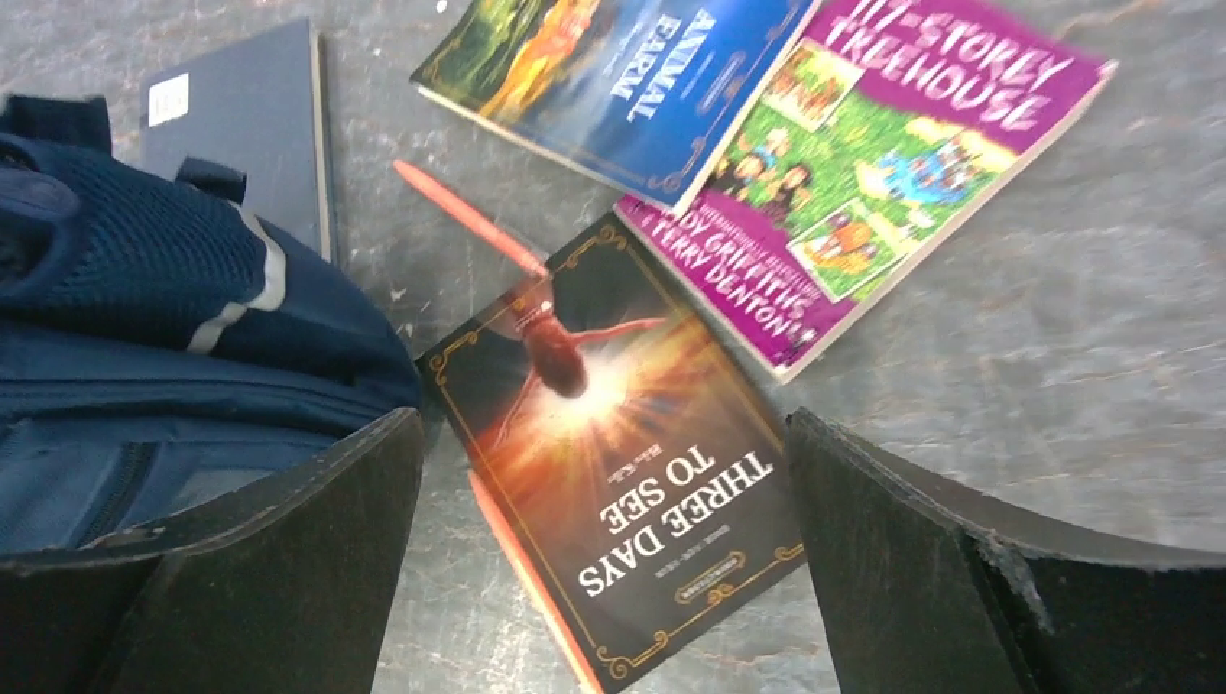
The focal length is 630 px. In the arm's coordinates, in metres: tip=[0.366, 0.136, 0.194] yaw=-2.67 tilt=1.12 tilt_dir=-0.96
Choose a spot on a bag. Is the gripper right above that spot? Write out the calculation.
Bag: pixel (159, 333)
Spot straight below the gripper: (702, 453)
Error right in the picture ≈ -0.173 m
Error up in the picture ≈ 0.037 m
Picture right, in the arm's axes = (cos(yaw), sin(yaw)) = (cos(-2.67), sin(-2.67)) = (-0.891, -0.454)
Picture up, in the arm's axes = (-sin(yaw), cos(yaw)) = (0.454, -0.891)
Move = error right × picture right + error up × picture up = -0.173 × (-0.891, -0.454) + 0.037 × (0.454, -0.891) = (0.171, 0.046) m
Target = tip + move = (0.366, 0.136) + (0.171, 0.046) = (0.537, 0.182) m
Length of the move = √(0.171² + 0.046²) = 0.177 m
Lined up (within 0.02 m)? 0.177 ≥ 0.02, so no
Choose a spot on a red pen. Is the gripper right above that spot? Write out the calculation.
Red pen: pixel (469, 217)
Spot straight below the gripper: (702, 453)
Error right in the picture ≈ -0.134 m
Error up in the picture ≈ 0.139 m
Picture right, in the arm's axes = (cos(yaw), sin(yaw)) = (cos(-2.67), sin(-2.67)) = (-0.891, -0.454)
Picture up, in the arm's axes = (-sin(yaw), cos(yaw)) = (0.454, -0.891)
Move = error right × picture right + error up × picture up = -0.134 × (-0.891, -0.454) + 0.139 × (0.454, -0.891) = (0.183, -0.063) m
Target = tip + move = (0.366, 0.136) + (0.183, -0.063) = (0.549, 0.073) m
Length of the move = √(0.183² + (-0.063)²) = 0.194 m
Lined up (within 0.02 m)? 0.194 ≥ 0.02, so no
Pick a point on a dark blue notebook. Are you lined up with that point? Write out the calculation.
Dark blue notebook: pixel (247, 117)
Spot straight below the gripper: (702, 453)
Error right in the picture ≈ -0.301 m
Error up in the picture ≈ 0.228 m
Picture right, in the arm's axes = (cos(yaw), sin(yaw)) = (cos(-2.67), sin(-2.67)) = (-0.891, -0.454)
Picture up, in the arm's axes = (-sin(yaw), cos(yaw)) = (0.454, -0.891)
Move = error right × picture right + error up × picture up = -0.301 × (-0.891, -0.454) + 0.228 × (0.454, -0.891) = (0.372, -0.066) m
Target = tip + move = (0.366, 0.136) + (0.372, -0.066) = (0.738, 0.070) m
Length of the move = √(0.372² + (-0.066)²) = 0.378 m
Lined up (within 0.02 m)? 0.378 ≥ 0.02, so no
